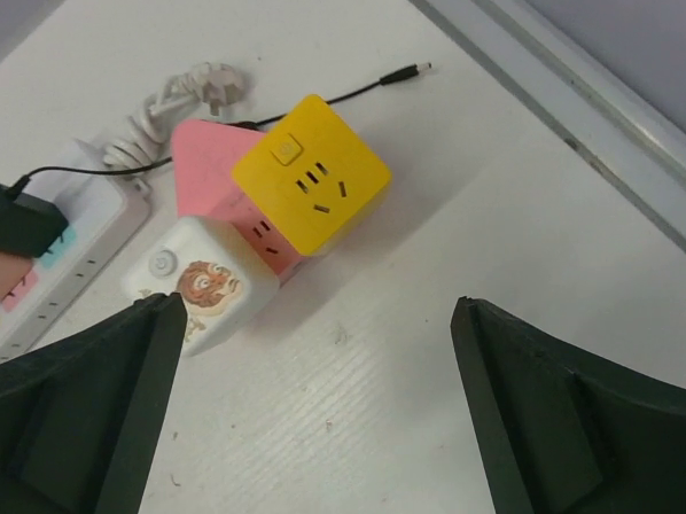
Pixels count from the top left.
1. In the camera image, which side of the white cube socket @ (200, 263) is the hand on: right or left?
right
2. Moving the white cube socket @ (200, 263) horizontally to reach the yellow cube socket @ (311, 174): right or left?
right
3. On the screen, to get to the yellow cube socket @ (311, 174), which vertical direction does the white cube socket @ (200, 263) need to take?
up
